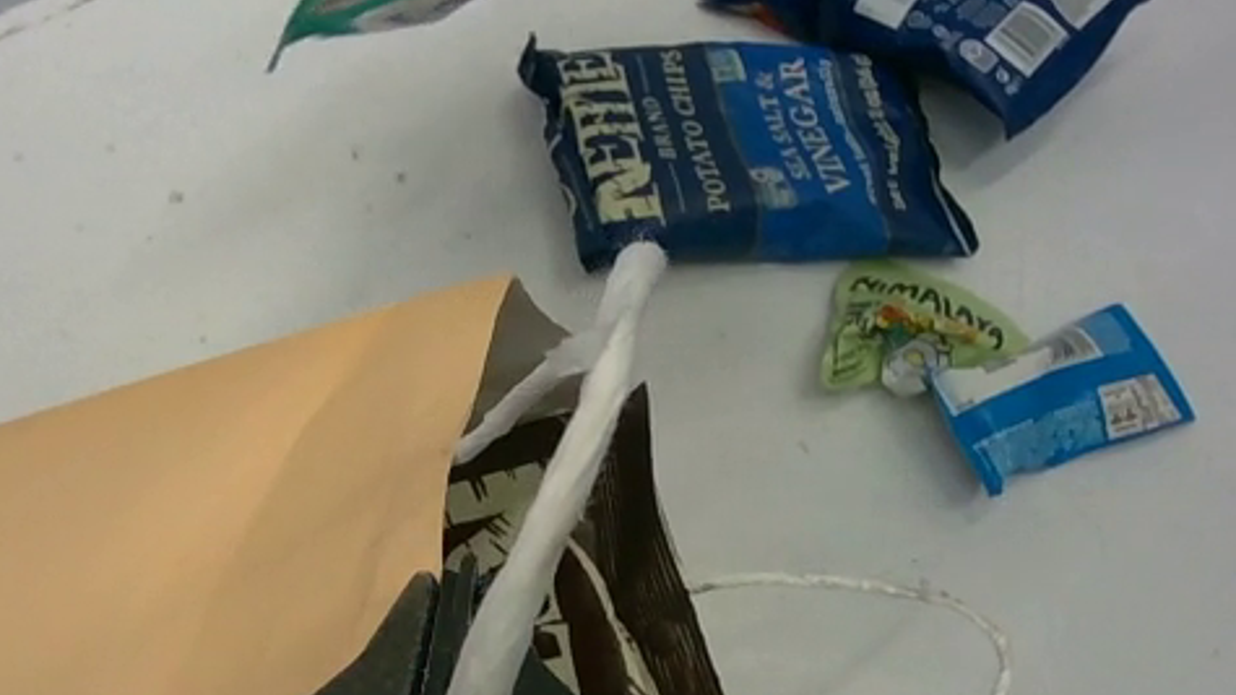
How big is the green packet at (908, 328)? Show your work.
Real span ≈ 9.3 cm
Edges: (832, 322), (1029, 339)
Apparent span = √((1029 − 832)² + (339 − 322)²) = 198 px
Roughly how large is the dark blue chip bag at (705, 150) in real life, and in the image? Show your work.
Real span ≈ 19.2 cm
Edges: (553, 156), (927, 143)
Apparent span = √((927 − 553)² + (156 − 143)²) = 374 px
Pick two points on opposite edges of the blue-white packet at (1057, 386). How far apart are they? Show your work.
Real span ≈ 5.4 cm
Edges: (1040, 341), (1083, 453)
Apparent span = √((1083 − 1040)² + (453 − 341)²) = 120 px
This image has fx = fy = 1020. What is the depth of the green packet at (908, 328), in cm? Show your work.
Distance = focal length × real span / apparent span = 1020 × 9.3 / 198 = 47.9 cm
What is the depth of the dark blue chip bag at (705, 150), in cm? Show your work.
Distance = focal length × real span / apparent span = 1020 × 19.2 / 374 = 52.4 cm
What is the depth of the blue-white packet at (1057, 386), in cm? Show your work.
Distance = focal length × real span / apparent span = 1020 × 5.4 / 120 = 45.9 cm
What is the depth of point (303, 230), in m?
0.485
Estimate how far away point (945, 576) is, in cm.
43.0
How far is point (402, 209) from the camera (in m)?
0.494
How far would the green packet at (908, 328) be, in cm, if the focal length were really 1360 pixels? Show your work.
Distance = focal length × real span / apparent span = 1360 × 9.3 / 198 = 63.9 cm
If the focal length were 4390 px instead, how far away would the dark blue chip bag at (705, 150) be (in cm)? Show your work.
Distance = focal length × real span / apparent span = 4390 × 19.2 / 374 = 225.4 cm
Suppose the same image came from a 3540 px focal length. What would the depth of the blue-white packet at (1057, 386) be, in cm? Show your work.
Distance = focal length × real span / apparent span = 3540 × 5.4 / 120 = 159.3 cm
